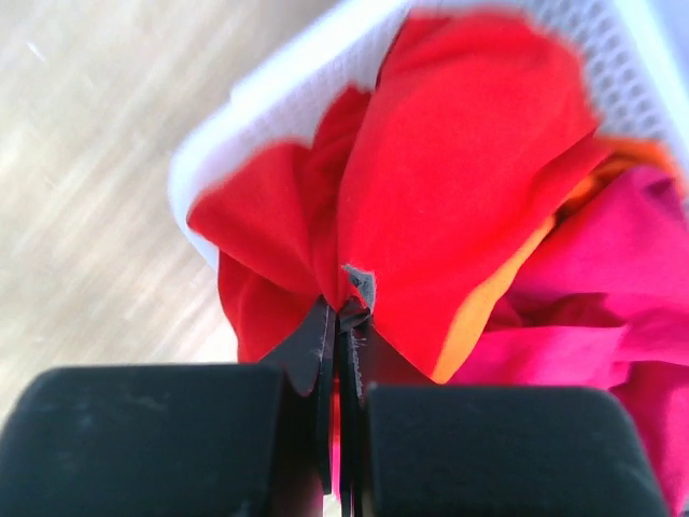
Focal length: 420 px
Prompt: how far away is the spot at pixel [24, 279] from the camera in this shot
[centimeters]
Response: Close to 31.3 cm.

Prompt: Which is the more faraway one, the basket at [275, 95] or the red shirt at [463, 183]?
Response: The basket is further away.

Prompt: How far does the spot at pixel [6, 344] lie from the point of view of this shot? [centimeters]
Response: It's 32.2 cm away.

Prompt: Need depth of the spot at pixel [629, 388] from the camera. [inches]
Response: Roughly 11.1 in from the viewpoint.

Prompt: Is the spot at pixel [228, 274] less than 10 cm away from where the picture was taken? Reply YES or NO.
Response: NO

